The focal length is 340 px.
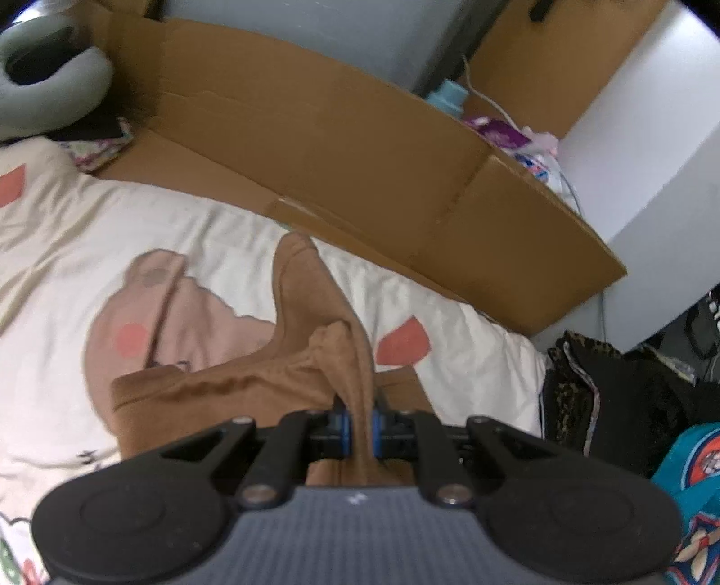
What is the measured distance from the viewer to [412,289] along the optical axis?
0.407 metres

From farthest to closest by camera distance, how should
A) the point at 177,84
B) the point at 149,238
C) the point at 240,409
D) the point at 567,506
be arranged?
the point at 177,84 → the point at 149,238 → the point at 240,409 → the point at 567,506

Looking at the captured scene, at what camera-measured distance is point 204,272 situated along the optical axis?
303mm

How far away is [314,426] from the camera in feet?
0.319

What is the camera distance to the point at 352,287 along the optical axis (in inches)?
14.47

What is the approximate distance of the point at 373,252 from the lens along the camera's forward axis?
0.428m

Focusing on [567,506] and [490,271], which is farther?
[490,271]

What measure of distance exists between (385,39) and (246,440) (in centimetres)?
47.7

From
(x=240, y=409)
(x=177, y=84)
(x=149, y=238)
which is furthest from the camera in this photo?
(x=177, y=84)

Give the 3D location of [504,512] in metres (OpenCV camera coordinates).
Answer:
(0.028, 0.038, 0.051)

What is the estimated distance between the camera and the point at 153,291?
267mm

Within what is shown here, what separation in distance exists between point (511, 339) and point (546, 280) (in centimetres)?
9.7

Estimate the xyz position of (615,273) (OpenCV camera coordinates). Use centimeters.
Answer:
(31.5, -5.1, 31.4)

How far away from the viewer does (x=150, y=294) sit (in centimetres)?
26.5

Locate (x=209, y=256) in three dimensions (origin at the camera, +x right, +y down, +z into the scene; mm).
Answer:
(-151, -60, 312)

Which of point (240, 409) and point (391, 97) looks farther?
point (391, 97)

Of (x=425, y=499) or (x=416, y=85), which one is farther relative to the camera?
(x=416, y=85)

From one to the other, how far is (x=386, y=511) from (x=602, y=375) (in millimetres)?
426

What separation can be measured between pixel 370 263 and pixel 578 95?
512mm

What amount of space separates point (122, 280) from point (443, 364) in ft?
1.142

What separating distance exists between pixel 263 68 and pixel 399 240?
0.289 m

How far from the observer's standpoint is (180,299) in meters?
0.277

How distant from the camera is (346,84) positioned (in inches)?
12.09
